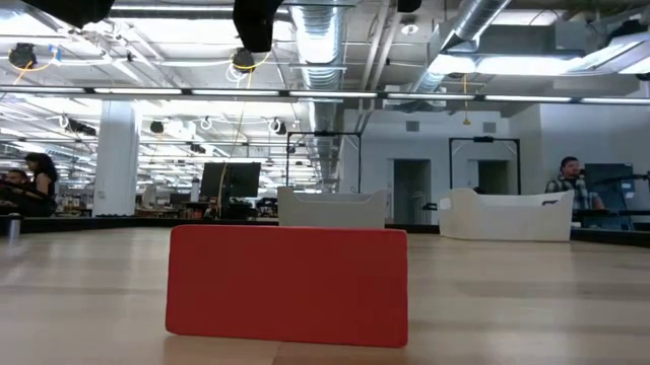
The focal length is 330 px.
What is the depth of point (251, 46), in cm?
31.1
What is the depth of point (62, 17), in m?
0.292
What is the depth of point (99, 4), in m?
0.295
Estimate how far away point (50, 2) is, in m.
0.274
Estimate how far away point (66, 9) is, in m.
0.284
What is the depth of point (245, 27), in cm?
29.1
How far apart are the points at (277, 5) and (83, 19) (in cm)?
17.8
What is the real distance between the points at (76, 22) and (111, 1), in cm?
3.7
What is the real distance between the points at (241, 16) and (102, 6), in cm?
13.5
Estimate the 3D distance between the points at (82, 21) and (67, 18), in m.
0.011
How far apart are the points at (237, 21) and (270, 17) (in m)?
0.030
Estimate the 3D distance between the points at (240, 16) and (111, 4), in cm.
13.1
